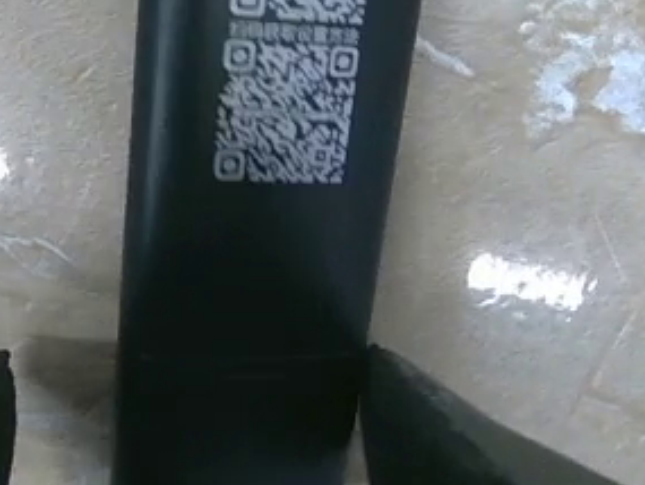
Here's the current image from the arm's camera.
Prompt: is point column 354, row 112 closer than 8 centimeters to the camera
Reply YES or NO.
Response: NO.

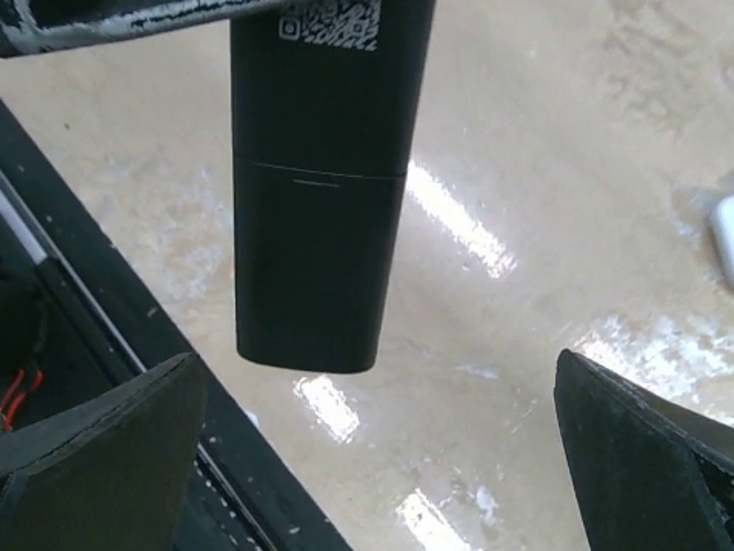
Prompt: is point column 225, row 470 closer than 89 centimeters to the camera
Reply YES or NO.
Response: YES.

